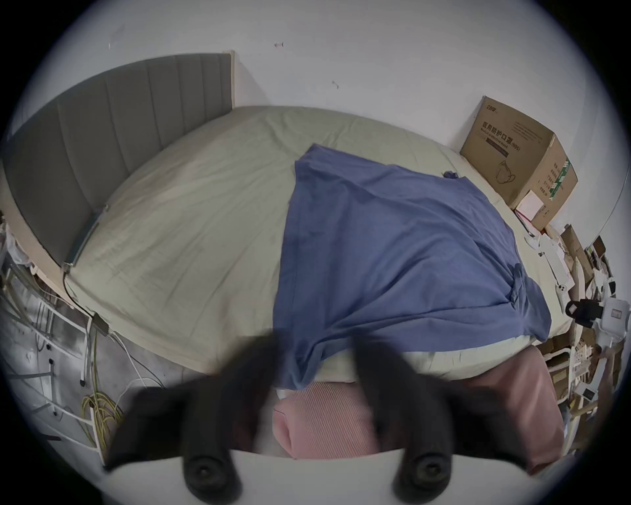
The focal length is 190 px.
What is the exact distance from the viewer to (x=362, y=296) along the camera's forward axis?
0.668 feet

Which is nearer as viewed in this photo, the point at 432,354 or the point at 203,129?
the point at 432,354

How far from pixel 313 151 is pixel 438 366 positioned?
46.6cm

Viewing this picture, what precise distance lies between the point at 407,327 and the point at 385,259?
97 millimetres

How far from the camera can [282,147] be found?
1.399 ft

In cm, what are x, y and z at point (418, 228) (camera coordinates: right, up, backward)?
(17.5, 4.3, -28.5)

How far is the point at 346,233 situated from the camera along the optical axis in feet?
0.840

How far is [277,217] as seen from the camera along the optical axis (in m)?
0.269

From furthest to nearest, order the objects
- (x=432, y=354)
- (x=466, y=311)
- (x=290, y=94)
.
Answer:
(x=290, y=94) → (x=466, y=311) → (x=432, y=354)

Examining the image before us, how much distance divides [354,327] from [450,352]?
0.138 metres

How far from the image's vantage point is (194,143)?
43.5 cm

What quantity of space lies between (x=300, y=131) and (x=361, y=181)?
34.3cm

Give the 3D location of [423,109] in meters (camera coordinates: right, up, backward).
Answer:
(0.641, 0.854, -0.768)

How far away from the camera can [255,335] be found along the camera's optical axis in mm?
166

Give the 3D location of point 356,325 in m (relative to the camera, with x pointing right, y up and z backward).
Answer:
(0.041, -0.073, -0.176)

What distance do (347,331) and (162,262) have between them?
24.3 cm

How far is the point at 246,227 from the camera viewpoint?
25.0cm

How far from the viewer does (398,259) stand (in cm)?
23.9

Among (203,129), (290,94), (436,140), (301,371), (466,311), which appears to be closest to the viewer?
(301,371)

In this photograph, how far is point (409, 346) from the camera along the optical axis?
154 millimetres

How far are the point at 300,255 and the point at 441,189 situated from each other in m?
0.420

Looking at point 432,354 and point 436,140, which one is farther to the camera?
point 436,140

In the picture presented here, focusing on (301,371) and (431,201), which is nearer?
(301,371)
